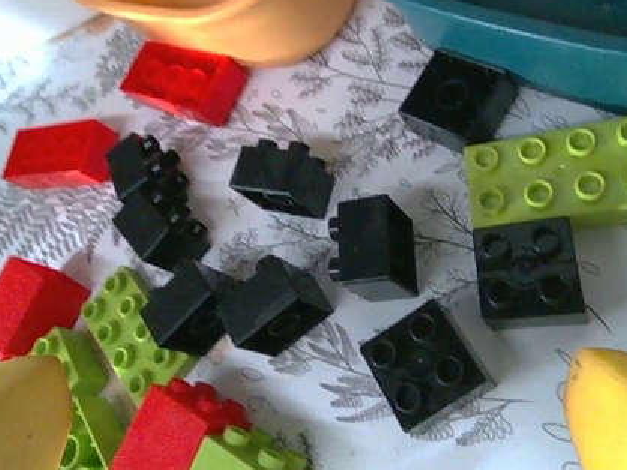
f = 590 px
Q: Which direction, left or right, is a sideways-moving arm going if it passes over the small black plastic brick @ (423, 365) before the eight-stud lime-green brick @ (600, 173)?
A: right
Q: To widen the gap between the small black plastic brick @ (423, 365) and the eight-stud lime-green brick @ (600, 173) by nudging only the eight-stud lime-green brick @ (600, 173), which side of the eight-stud lime-green brick @ (600, 173) do you touch, left or right, in the camera's view?
A: left
Q: If this image loads line by line from the bottom up, which of the small black plastic brick @ (423, 365) or the eight-stud lime-green brick @ (600, 173) appears on screen first?
A: the small black plastic brick
